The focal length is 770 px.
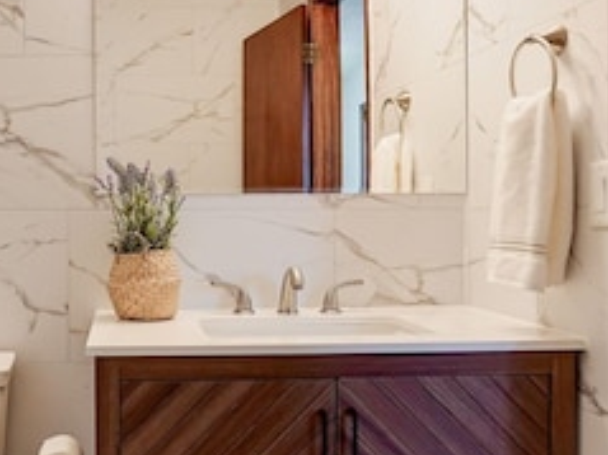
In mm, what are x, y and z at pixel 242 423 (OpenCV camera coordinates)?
(-120, 362, 1444)

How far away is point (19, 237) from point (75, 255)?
148 millimetres

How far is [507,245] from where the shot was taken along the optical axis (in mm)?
1621

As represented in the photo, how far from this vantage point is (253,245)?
1976mm

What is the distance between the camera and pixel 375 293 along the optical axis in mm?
2065

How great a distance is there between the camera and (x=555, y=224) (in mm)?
1590

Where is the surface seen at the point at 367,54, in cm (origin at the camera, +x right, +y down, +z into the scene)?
(14, -44, 203)

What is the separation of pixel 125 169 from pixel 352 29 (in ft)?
2.18

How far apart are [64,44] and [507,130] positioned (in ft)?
3.37

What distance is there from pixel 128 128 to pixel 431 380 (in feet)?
2.99

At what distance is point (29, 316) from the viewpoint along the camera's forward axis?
1.83 metres

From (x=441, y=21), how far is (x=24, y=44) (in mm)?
1049

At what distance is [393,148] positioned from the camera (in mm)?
2045

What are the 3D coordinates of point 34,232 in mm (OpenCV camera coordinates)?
(-670, 13, 1828)

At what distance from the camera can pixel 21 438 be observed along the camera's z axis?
1.83 metres

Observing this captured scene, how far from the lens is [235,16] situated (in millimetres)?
1922

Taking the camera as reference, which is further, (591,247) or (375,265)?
(375,265)

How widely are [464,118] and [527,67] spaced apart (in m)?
0.30

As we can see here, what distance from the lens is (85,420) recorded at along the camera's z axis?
1.87 meters

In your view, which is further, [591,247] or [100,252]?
[100,252]

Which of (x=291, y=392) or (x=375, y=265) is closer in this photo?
(x=291, y=392)
